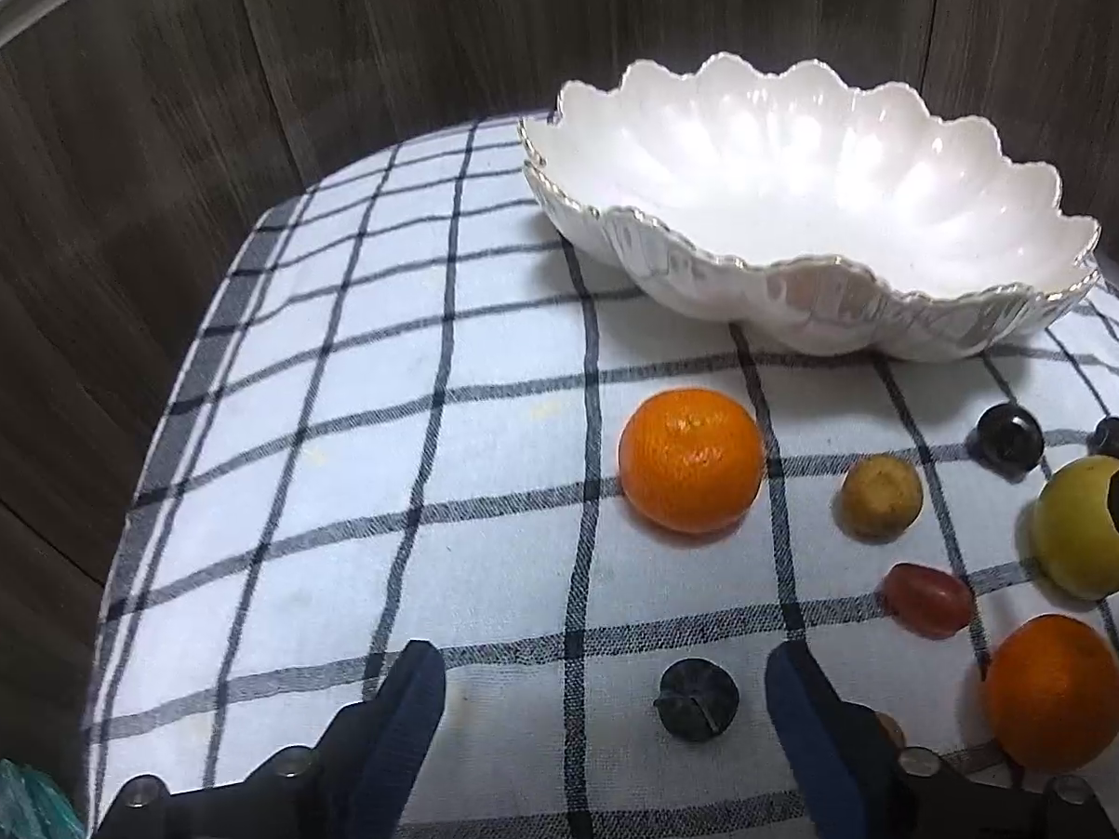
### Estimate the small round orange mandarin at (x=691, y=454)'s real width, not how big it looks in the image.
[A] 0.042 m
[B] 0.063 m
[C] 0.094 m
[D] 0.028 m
[A]

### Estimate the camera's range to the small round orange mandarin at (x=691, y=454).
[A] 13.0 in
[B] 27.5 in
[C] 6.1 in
[C]

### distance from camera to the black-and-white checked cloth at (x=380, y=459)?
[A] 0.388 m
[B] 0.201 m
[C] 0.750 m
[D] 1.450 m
[B]

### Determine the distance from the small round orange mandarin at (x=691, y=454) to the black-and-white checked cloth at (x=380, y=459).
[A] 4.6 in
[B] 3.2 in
[A]

